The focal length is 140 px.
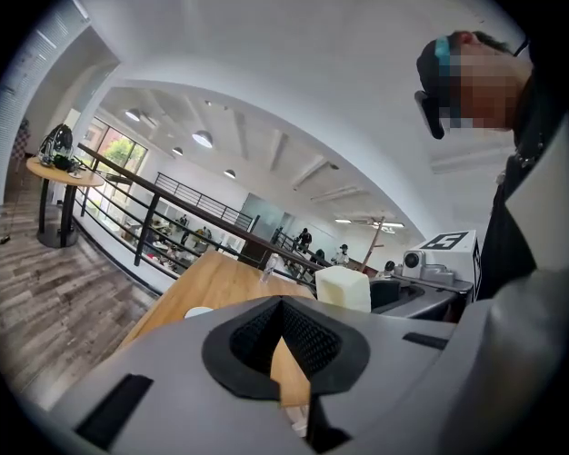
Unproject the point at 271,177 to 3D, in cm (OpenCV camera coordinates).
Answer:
(-67.7, -259.2, 686.0)

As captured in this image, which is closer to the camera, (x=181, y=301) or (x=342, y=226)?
(x=181, y=301)

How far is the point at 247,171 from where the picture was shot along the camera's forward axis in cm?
656.5

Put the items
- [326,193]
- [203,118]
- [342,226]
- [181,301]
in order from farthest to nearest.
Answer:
[342,226], [326,193], [203,118], [181,301]

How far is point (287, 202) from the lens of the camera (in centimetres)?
708.1

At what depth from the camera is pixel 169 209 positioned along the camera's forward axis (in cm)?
734.7

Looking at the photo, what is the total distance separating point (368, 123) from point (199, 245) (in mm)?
8895

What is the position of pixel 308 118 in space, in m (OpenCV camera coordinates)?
(0.258, -1.163, 1.235)

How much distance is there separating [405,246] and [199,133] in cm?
708.4

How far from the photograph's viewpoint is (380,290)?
5.12 inches

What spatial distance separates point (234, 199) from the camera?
6.933m

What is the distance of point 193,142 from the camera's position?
5.215 metres

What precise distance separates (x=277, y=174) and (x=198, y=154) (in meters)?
4.269

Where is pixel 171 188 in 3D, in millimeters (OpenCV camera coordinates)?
(-5995, -2105, 5947)

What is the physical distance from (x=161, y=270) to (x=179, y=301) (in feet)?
3.719

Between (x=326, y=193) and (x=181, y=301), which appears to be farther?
(x=326, y=193)

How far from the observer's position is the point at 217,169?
20.468 ft

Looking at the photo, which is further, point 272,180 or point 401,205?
point 272,180

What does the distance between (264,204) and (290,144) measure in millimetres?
3923

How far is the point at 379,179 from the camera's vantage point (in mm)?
1458

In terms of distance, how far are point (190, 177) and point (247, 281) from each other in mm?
7810

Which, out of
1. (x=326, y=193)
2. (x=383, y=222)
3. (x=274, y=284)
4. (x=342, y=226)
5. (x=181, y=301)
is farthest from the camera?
(x=342, y=226)

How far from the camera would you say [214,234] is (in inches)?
294.70
